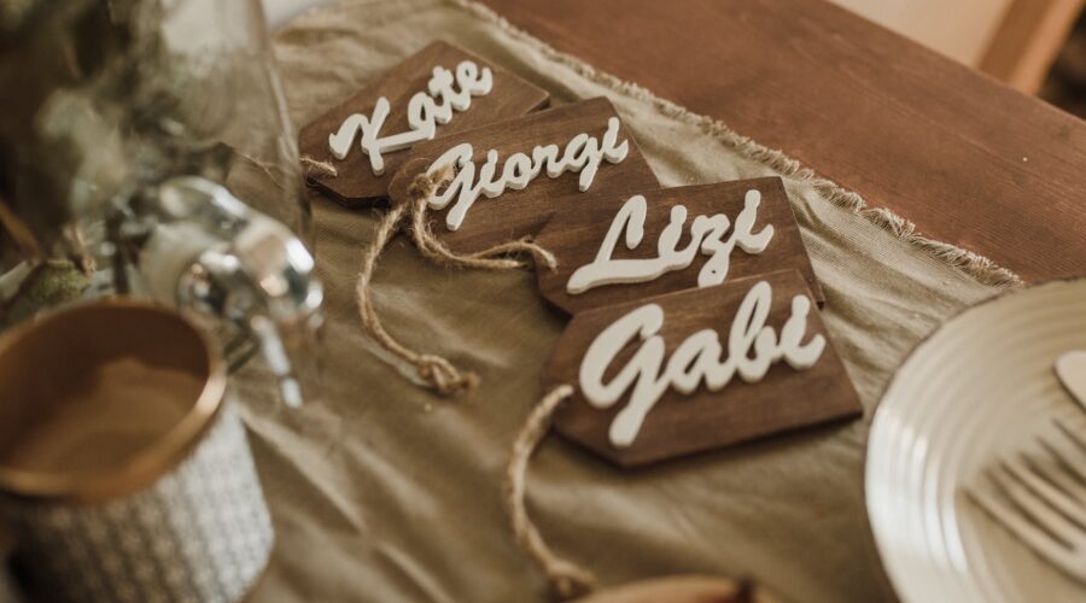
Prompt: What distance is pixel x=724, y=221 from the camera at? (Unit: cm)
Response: 49

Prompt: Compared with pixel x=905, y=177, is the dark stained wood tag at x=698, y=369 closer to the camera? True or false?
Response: True.

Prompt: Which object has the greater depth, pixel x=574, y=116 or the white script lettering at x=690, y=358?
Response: pixel x=574, y=116

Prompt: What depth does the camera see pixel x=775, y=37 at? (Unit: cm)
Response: 60

